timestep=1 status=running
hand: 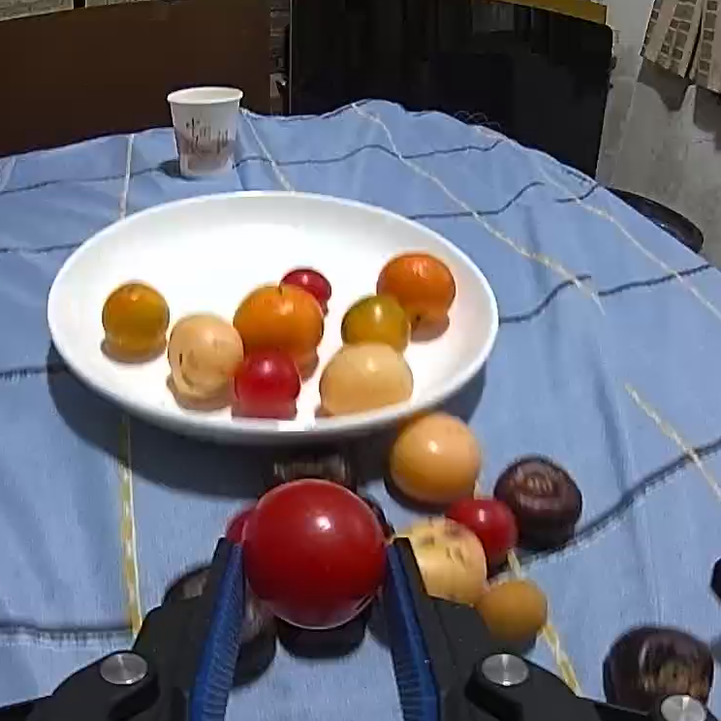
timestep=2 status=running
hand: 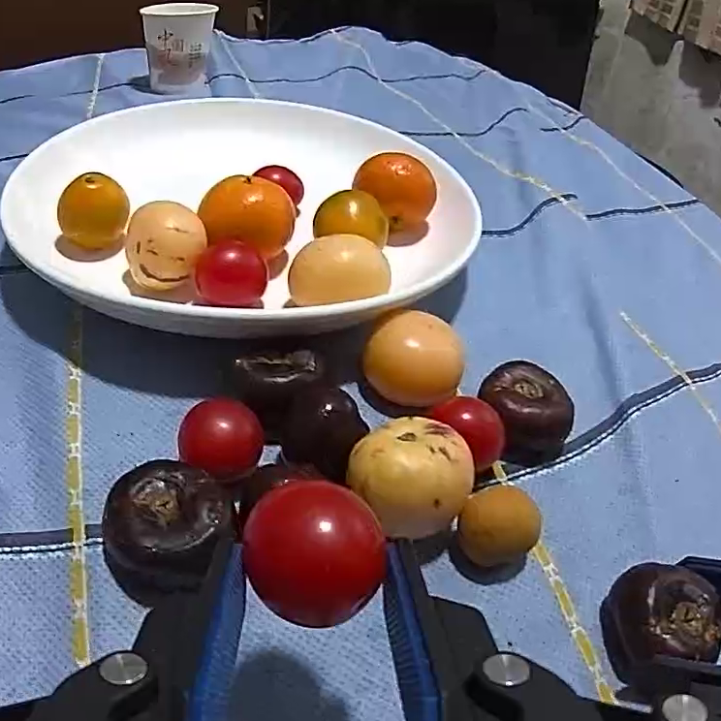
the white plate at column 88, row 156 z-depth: 33 centimeters
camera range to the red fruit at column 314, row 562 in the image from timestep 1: 11 centimeters
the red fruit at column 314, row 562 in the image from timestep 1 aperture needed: 3 centimeters
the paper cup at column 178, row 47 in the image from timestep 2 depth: 46 centimeters
